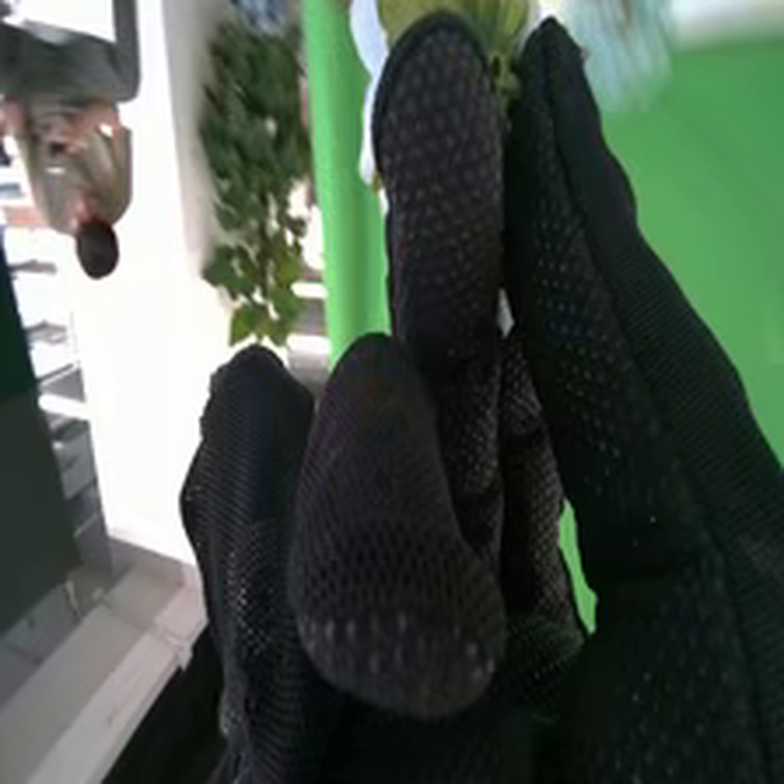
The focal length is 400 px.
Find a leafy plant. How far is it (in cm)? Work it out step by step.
Location: (253, 138)
Edges: (216, 182), (300, 180)
Span in pixels = sqrt((300 - 216)^2 + (182 - 180)^2) = 84 px
True span: about 58.1 cm
Distance from the camera = focal length * true span / span in pixels = 400 * 58.1 / 84 = 276.7 cm
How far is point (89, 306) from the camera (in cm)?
288.5
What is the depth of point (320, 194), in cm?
133.5
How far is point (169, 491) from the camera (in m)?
3.015
